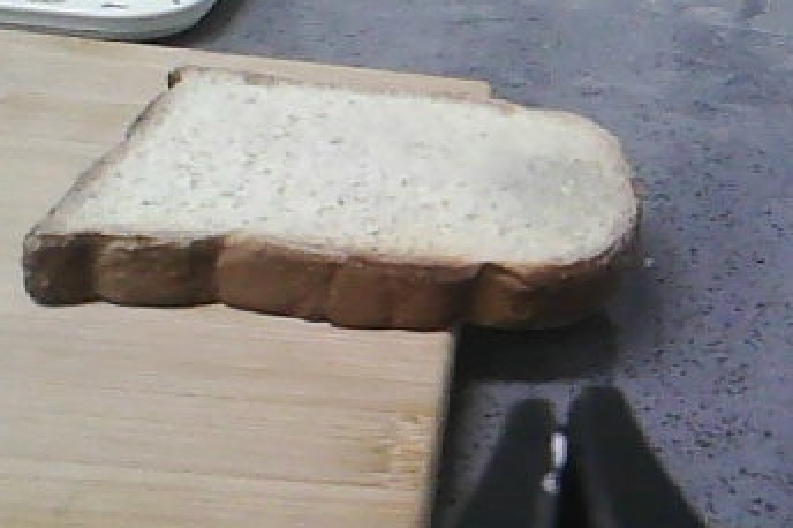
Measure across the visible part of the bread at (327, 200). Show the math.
True size: about 13.7 cm
Endpoints: (77, 182), (638, 224)
Size in pixels = sqrt((638 - 77)^2 + (224 - 182)^2) = 563 px
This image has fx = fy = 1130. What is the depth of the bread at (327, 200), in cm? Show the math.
Depth = focal length * true size / size in pixels = 1130 * 13.7 / 563 = 27.5 cm
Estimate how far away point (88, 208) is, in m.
0.263
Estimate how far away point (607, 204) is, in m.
0.295
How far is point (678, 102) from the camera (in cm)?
46.3
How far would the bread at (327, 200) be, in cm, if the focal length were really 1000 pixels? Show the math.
Depth = focal length * true size / size in pixels = 1000 * 13.7 / 563 = 24.3 cm
